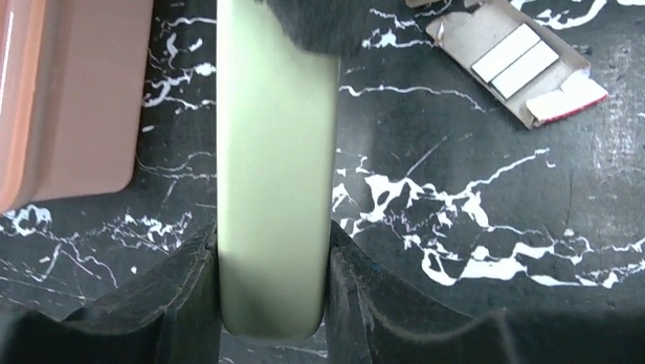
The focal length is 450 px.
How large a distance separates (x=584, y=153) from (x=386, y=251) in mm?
113

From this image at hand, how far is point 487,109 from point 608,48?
63mm

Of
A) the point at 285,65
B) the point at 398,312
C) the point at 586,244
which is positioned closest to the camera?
the point at 398,312

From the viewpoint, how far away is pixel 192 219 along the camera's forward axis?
303 millimetres

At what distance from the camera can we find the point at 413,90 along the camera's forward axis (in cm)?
26.5

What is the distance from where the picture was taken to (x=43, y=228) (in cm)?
34.3

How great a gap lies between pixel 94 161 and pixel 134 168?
0.165 feet

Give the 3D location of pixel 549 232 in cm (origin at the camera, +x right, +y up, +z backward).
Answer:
(11.5, -2.6, -24.3)

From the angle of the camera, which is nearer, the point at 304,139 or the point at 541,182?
the point at 304,139

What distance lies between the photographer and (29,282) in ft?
1.13

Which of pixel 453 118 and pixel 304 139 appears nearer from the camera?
pixel 304 139

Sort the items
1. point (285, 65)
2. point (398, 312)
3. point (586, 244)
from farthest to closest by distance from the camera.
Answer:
1. point (586, 244)
2. point (285, 65)
3. point (398, 312)

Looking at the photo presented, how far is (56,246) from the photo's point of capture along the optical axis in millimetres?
338

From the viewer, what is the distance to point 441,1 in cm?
26.2

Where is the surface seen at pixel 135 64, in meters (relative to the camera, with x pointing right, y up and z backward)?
(-0.128, 0.080, -0.296)

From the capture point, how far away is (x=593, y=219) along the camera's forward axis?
0.24 m

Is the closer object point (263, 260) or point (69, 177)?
point (263, 260)

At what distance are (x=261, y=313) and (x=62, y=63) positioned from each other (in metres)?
0.20

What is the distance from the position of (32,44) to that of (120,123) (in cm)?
8.8

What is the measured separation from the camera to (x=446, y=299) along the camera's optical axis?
0.26 m

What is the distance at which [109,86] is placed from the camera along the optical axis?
27.3 centimetres

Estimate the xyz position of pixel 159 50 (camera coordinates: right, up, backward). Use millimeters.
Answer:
(-119, 96, -317)

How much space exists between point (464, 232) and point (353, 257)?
16.2 cm
